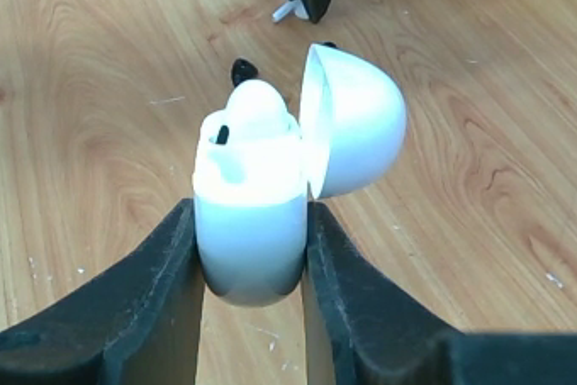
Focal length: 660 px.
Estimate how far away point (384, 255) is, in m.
0.33
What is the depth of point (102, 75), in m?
0.42
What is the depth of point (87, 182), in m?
0.36
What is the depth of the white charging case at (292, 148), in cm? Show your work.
Real size ≈ 4.7 cm
Opposite edges: (202, 263), (363, 60)
Size in the image = √((363 - 202)² + (263 - 60)²) = 259 px
Distance = focal length × real size / size in the image = 660 × 4.7 / 259 = 12.0 cm
